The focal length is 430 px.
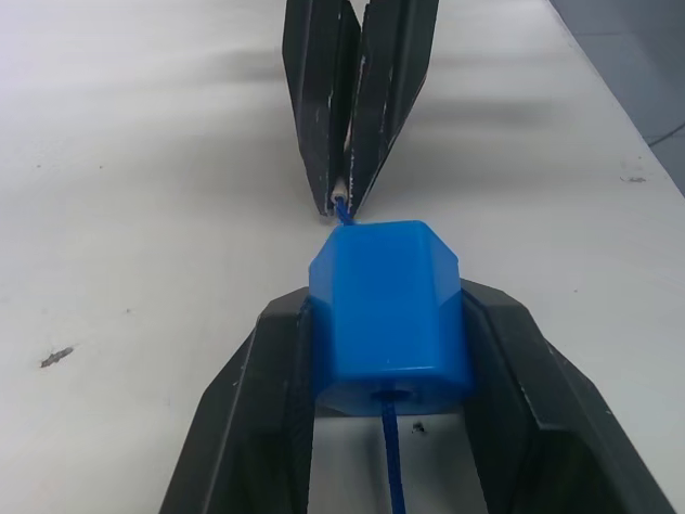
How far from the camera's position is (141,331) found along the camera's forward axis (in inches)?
4.18

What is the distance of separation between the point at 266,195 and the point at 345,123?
3.2 centimetres

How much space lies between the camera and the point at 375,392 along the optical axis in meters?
0.076

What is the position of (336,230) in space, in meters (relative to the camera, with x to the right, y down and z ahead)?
(-0.001, -0.005, 0.087)

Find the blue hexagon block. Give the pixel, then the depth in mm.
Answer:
(389,312), 75 mm

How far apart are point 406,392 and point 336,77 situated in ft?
0.241

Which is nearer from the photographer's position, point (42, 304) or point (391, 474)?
point (391, 474)

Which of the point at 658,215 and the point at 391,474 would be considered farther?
the point at 658,215

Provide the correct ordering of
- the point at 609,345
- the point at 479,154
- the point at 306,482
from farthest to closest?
1. the point at 479,154
2. the point at 609,345
3. the point at 306,482

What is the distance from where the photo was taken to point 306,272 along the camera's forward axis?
0.109 m

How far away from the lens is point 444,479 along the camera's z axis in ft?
0.271

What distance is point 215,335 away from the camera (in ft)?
0.339

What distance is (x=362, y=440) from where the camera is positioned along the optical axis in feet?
0.290

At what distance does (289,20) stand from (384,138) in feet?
0.125

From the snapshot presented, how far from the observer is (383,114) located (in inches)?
4.01

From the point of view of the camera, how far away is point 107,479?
8.9cm

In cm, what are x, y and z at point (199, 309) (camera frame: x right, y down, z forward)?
(-3.6, 1.3, 10.7)

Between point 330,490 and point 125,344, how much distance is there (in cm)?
6.1
